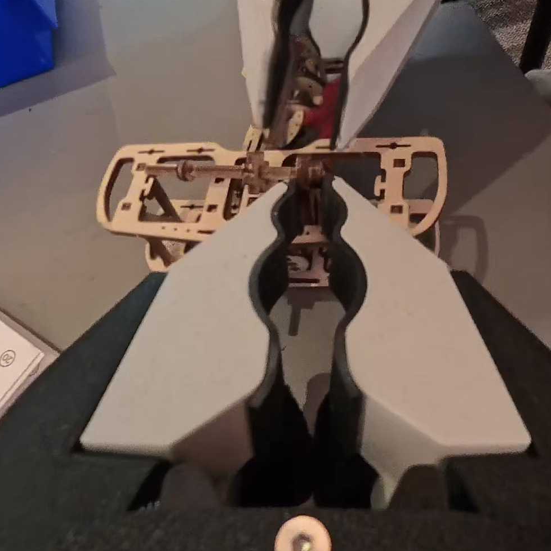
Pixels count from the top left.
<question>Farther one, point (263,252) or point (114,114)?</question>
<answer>Point (114,114)</answer>
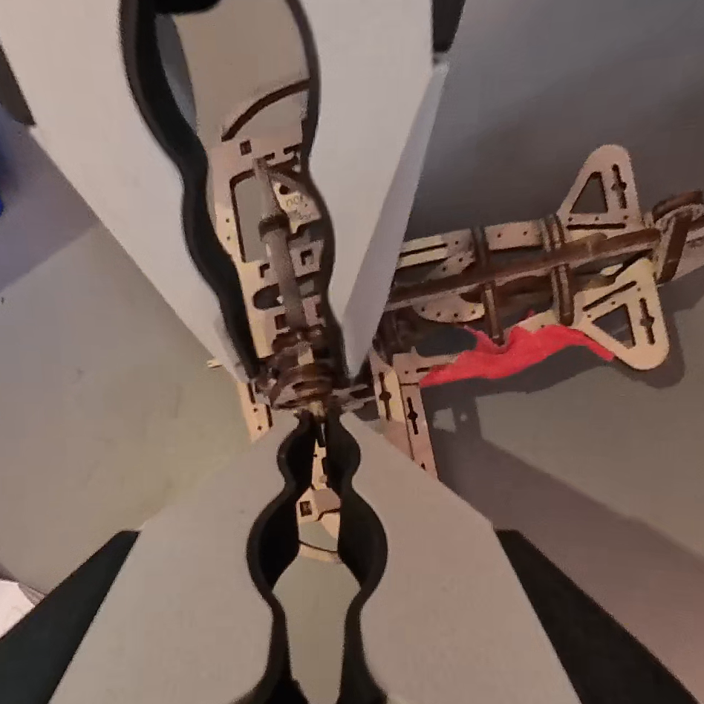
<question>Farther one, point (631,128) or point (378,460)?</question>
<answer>Point (631,128)</answer>
